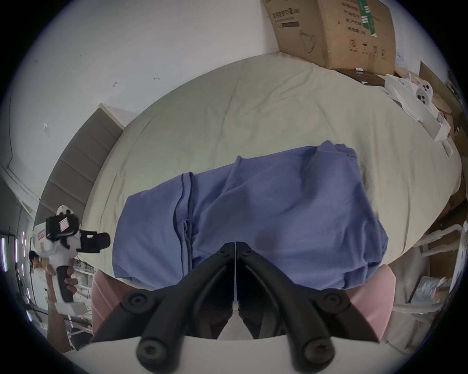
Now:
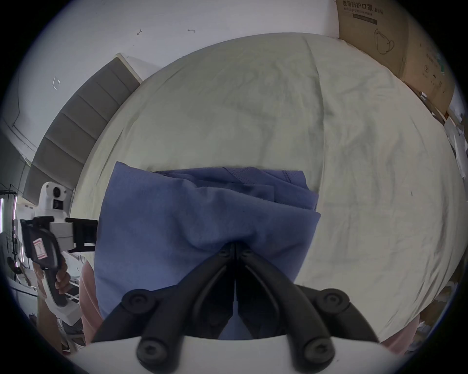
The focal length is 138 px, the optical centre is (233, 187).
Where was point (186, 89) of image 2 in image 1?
[155, 137]
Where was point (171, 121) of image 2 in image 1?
[148, 162]
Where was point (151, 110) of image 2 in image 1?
[135, 155]
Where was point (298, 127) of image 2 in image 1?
[206, 151]
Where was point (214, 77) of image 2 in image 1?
[172, 125]
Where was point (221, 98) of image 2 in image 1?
[173, 142]
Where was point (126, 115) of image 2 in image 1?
[117, 160]
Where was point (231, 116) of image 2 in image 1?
[176, 154]
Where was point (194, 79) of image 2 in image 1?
[160, 128]
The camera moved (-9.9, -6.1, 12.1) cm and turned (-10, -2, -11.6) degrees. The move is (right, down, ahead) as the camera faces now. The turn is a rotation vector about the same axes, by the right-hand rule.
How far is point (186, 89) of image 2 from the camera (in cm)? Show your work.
Match in image 1: (155, 137)
Lens distortion: too large to triangulate
Estimated depth ~ 26.5 cm
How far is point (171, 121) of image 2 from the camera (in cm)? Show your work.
Match in image 1: (148, 162)
Lens distortion: too large to triangulate
Estimated depth ~ 21.7 cm
